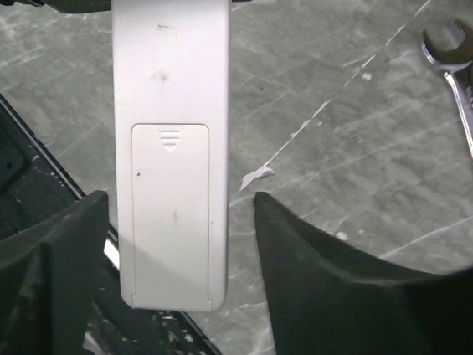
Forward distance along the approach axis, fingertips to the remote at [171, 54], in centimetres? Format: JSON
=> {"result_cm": 0.8}
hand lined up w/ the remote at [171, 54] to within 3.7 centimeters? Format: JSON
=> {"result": false}
